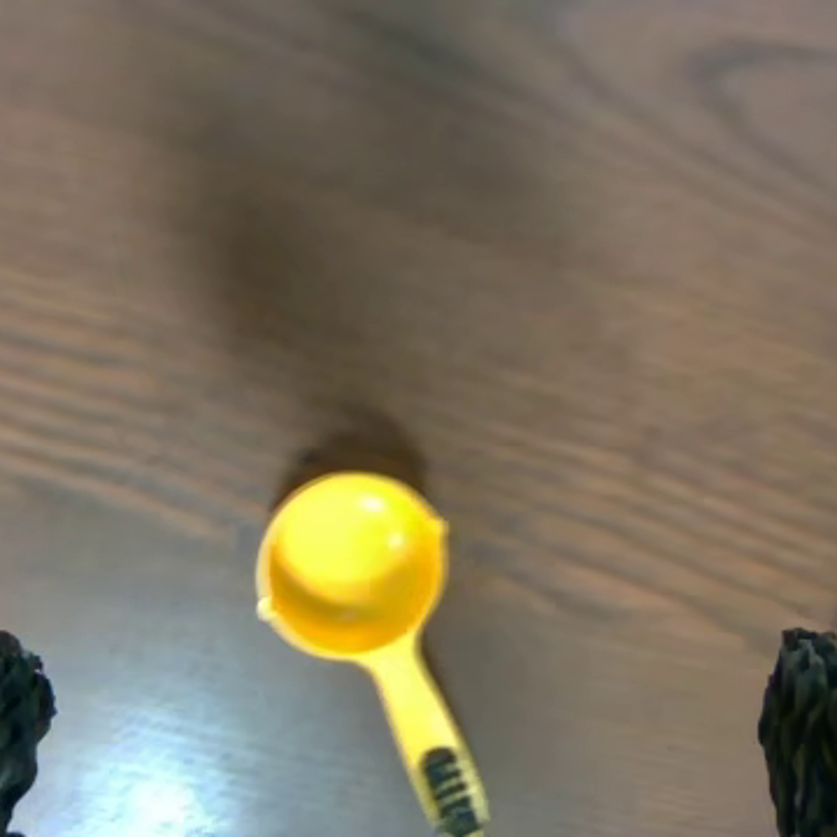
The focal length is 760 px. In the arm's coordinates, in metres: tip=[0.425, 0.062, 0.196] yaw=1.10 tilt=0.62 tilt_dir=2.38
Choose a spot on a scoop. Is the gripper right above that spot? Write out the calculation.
Scoop: pixel (352, 573)
Going straight down, the gripper lands at: (304, 575)
Offset right in the picture ≈ 0.018 m
Offset up in the picture ≈ 0.001 m
Picture right, in the arm's axes = (cos(yaw), sin(yaw)) = (cos(1.10), sin(1.10)) = (0.454, 0.891)
Picture up, in the arm's axes = (-sin(yaw), cos(yaw)) = (-0.891, 0.454)
Move = offset right · picture right + offset up · picture up = 0.018 · (0.454, 0.891) + 0.001 · (-0.891, 0.454) = (0.007, 0.016) m
Target = tip + move = (0.425, 0.062) + (0.007, 0.016) = (0.432, 0.078) m
Length of the move = √(0.007² + 0.016²) = 0.017 m
Lined up (within 0.02 m)? 0.017 < 0.02, so yes
